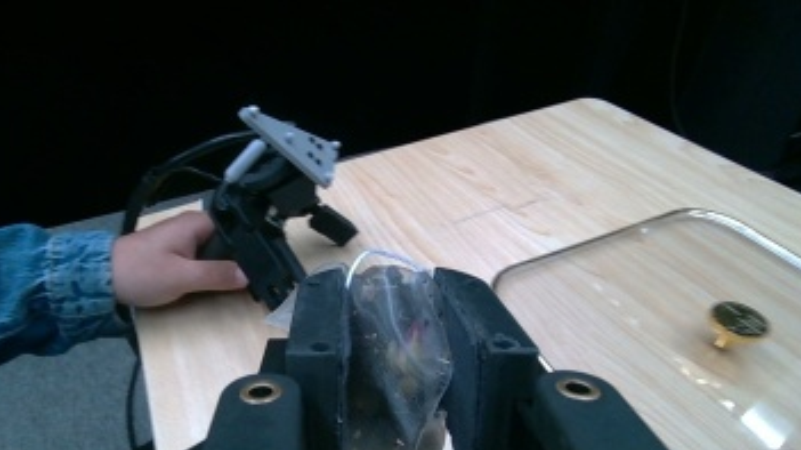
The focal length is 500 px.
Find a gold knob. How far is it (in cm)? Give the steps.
Position in the image: (740, 325)
Edges: (713, 327), (763, 317)
Apparent span = sqrt((763 - 713)^2 + (327 - 317)^2) = 51 px
Actual span ≈ 3.3 cm
Distance = focal length * actual span / apparent span = 500 * 3.3 / 51 = 32.4 cm
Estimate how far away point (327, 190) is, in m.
0.510
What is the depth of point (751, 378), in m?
0.320
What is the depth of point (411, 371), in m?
0.090
